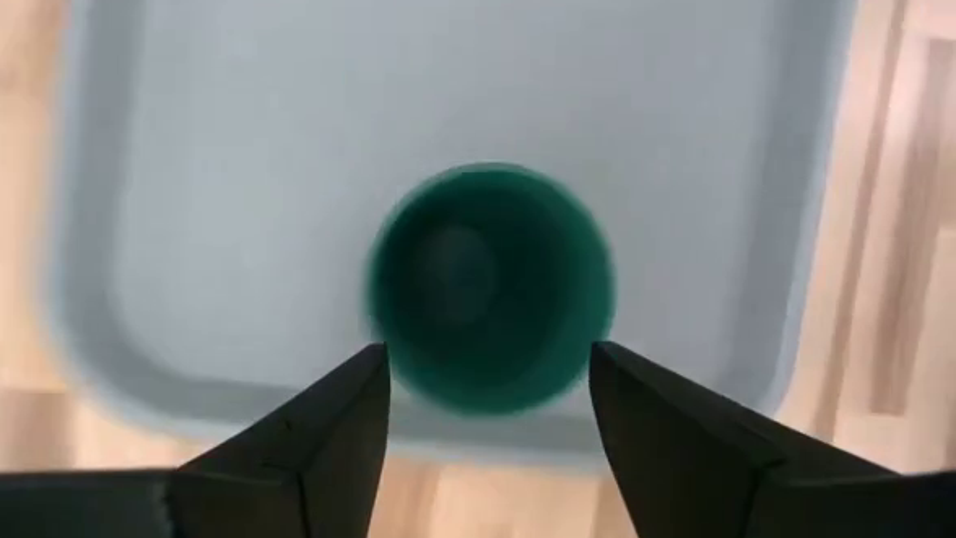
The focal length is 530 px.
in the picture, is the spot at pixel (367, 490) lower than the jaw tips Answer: yes
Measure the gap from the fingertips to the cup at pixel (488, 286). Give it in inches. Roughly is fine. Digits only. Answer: 6
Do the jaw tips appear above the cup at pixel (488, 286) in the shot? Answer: no
